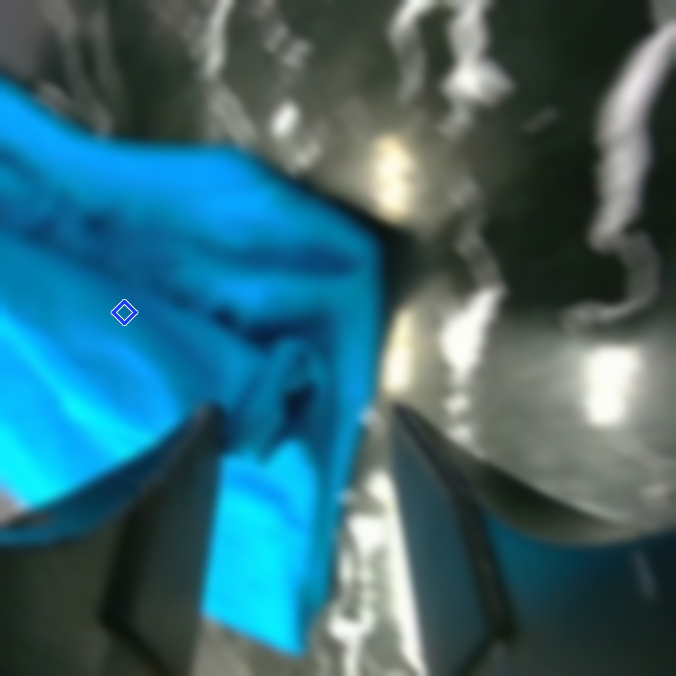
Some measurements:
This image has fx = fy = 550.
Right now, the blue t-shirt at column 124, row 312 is seven centimetres from the gripper tips.
